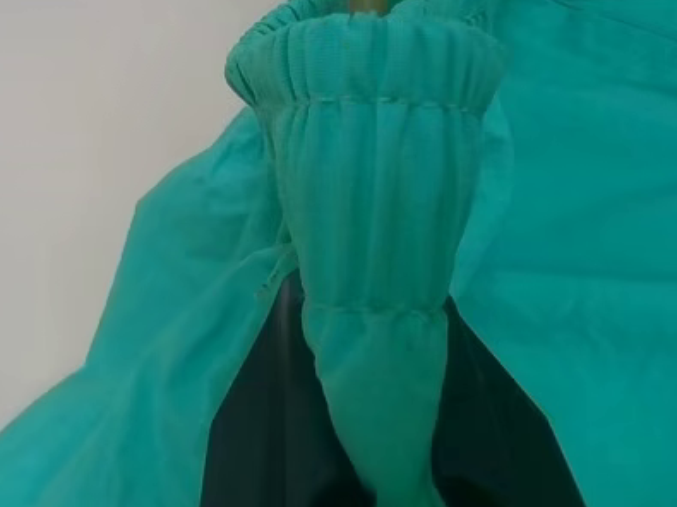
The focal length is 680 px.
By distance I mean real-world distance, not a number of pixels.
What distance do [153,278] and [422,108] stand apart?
0.14 metres

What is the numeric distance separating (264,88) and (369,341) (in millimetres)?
26

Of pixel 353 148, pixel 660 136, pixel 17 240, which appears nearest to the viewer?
pixel 353 148

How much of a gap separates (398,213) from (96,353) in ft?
0.52

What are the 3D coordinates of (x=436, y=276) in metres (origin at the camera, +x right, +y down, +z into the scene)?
(0.009, 0.002, 0.063)

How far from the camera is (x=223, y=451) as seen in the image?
60 mm

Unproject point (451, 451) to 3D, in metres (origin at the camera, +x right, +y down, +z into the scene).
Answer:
(0.009, 0.017, 0.059)

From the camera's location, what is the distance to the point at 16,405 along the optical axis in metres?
0.22

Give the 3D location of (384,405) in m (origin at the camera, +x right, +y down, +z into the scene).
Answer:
(0.004, 0.013, 0.060)

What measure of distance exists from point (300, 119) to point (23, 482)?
16.5cm

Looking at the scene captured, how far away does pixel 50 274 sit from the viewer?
0.24m

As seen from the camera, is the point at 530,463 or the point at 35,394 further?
the point at 35,394

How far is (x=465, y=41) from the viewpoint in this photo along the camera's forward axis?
5.9 cm

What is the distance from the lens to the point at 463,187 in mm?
62

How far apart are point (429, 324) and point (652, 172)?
0.14 meters

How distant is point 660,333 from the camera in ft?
0.51

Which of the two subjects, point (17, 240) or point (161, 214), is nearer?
point (161, 214)

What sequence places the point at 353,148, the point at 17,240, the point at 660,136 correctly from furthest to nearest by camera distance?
the point at 17,240
the point at 660,136
the point at 353,148

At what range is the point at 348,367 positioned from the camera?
2.40 inches

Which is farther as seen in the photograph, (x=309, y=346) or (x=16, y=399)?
(x=16, y=399)

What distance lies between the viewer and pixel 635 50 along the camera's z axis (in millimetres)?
194

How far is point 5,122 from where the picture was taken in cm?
28.1
